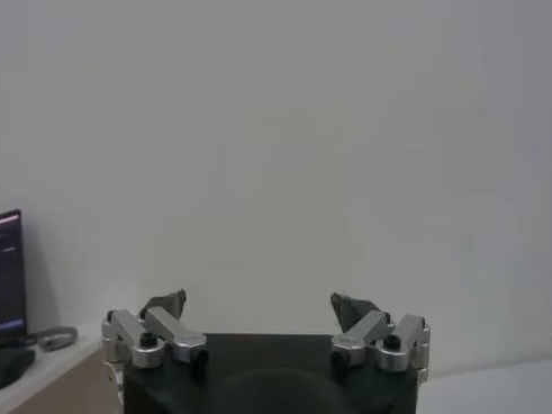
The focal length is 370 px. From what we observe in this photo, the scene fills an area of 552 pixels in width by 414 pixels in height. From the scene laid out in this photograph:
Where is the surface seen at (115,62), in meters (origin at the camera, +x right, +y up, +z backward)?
(-0.309, 0.277, -0.685)

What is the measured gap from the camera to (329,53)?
25.03 inches

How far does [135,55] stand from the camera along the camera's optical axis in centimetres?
68.0

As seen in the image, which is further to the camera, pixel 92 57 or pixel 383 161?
pixel 92 57

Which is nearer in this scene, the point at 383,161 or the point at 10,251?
the point at 383,161

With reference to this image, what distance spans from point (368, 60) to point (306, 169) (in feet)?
0.68

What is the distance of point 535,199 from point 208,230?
0.53 m

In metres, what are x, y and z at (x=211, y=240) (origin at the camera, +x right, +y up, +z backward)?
(-0.118, -0.061, -0.670)

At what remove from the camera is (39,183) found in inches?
28.03

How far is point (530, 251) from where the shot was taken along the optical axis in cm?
61.0

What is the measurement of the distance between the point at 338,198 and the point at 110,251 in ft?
1.46

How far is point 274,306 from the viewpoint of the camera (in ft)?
2.16

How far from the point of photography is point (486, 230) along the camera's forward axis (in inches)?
24.24

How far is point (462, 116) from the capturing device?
2.019ft

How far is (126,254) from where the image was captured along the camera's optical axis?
0.69 m

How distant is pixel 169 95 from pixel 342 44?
1.046 ft

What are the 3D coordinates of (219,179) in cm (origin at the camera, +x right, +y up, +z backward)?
(-10.3, 5.0, -66.5)

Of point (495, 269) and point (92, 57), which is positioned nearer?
point (495, 269)

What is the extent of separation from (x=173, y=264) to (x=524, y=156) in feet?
2.01

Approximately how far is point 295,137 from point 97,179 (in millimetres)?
390

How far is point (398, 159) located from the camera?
2.061ft
